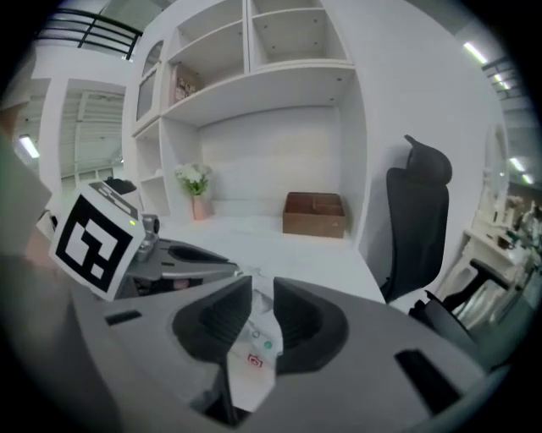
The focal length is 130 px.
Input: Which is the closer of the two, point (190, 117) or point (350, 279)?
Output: Point (350, 279).
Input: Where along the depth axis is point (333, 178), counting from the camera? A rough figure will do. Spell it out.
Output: Forty-nine centimetres.
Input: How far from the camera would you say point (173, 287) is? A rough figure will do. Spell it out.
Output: Ten centimetres.
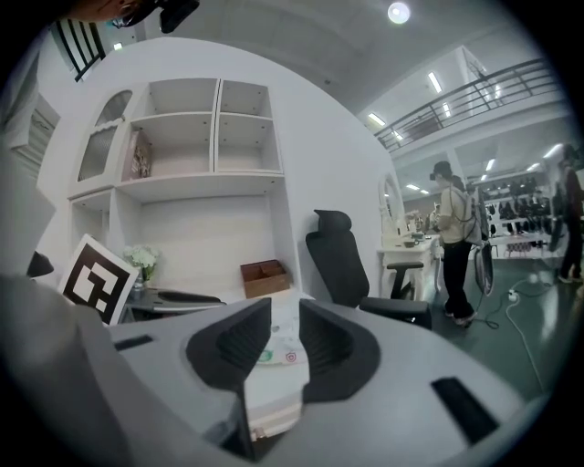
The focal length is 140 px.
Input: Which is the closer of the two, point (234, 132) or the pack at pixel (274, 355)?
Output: The pack at pixel (274, 355).
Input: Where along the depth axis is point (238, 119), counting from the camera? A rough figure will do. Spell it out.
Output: Fifty-one centimetres.
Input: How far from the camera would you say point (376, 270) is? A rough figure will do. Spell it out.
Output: One hundred eighteen centimetres.
